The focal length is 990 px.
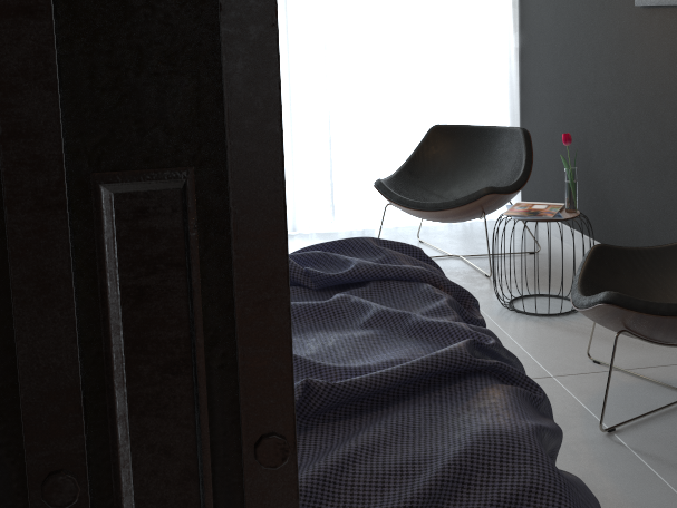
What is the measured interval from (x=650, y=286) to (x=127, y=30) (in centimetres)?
333

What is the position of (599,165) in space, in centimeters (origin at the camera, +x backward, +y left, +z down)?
(-515, -136, -46)

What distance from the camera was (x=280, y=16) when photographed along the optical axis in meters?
5.85

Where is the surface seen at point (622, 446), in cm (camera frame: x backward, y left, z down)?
(-315, -88, 59)

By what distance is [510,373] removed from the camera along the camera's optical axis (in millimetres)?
2342

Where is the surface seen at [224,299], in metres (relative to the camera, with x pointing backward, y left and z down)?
(-0.61, 0.07, 0.03)

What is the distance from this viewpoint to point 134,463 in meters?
0.64

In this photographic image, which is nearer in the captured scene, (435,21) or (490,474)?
(490,474)

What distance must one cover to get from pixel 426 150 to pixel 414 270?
9.42 feet

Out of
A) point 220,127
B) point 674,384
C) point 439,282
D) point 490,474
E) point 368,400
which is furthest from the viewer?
point 674,384

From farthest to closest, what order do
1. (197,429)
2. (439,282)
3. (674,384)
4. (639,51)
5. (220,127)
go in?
(639,51) → (674,384) → (439,282) → (197,429) → (220,127)

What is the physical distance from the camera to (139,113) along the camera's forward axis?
58 centimetres

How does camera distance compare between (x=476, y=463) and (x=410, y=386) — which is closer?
(x=476, y=463)

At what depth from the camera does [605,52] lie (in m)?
4.94

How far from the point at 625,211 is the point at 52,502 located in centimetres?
461

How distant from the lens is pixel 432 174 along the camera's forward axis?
220 inches

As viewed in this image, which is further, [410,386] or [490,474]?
[410,386]

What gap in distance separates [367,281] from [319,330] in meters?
0.31

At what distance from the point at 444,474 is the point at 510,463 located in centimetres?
14

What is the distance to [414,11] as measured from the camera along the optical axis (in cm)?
596

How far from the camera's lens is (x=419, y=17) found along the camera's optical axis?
5.97m

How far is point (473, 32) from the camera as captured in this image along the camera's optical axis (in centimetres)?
608

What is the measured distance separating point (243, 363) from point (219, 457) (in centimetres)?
6
